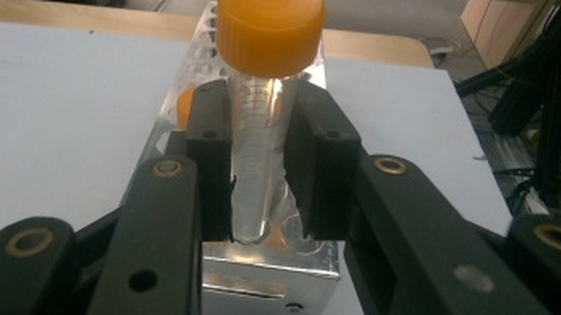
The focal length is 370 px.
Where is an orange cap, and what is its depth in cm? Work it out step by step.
Location: (269, 9)
Opposite edges: (218, 24), (322, 24)
Apparent size = 322 − 218 = 104 px
Physical size ≈ 1.8 cm
Distance from the camera = focal length × physical size / apparent size = 370 × 1.8 / 104 = 6.4 cm
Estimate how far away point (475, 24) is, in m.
1.80
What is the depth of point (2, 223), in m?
0.25
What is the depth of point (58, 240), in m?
0.06
